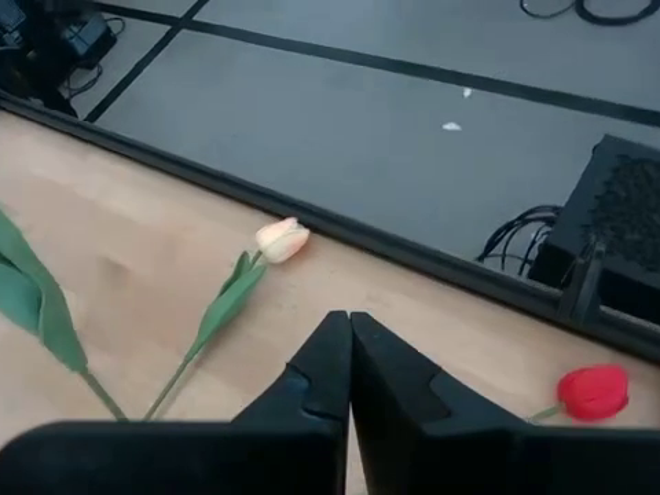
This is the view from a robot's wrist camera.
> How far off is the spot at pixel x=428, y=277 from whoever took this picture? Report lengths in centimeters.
About 39.3 centimeters from the camera.
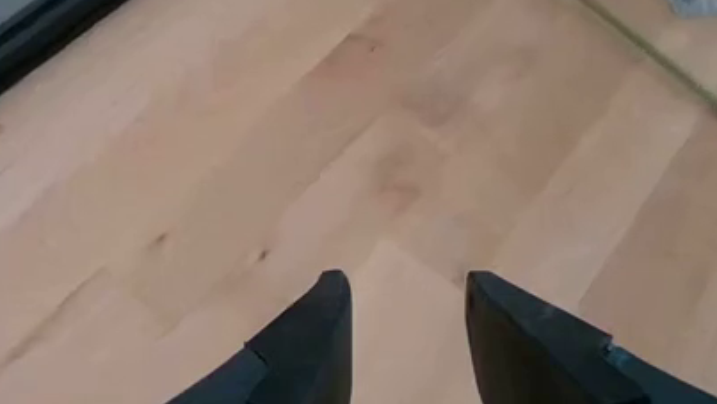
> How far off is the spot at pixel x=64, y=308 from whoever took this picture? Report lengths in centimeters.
About 26.7 centimeters from the camera.
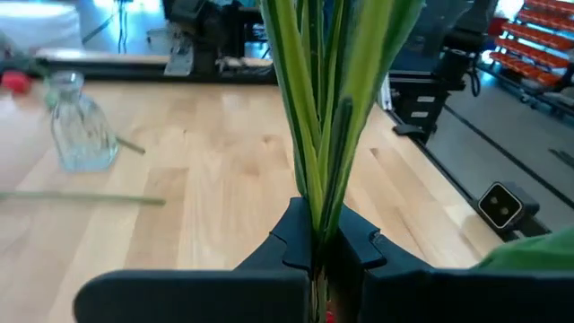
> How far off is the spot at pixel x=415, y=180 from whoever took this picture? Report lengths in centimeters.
About 43.0 centimeters from the camera.
